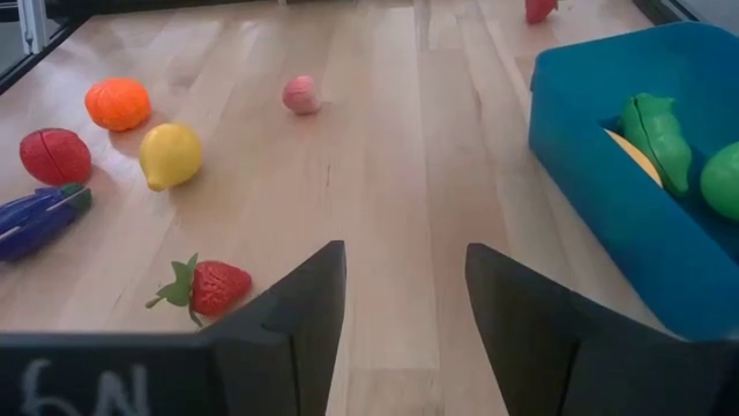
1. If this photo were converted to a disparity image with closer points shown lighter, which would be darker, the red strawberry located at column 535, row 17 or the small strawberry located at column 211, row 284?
the red strawberry
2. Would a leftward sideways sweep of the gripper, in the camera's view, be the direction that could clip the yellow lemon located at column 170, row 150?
yes
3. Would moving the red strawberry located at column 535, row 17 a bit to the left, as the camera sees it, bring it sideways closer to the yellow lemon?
yes
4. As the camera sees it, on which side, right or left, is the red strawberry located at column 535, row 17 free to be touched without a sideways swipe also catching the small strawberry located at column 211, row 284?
right
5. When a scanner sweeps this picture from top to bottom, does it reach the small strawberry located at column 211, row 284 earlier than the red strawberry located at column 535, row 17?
no
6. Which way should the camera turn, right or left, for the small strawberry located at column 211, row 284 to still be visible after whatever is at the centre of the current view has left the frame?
left
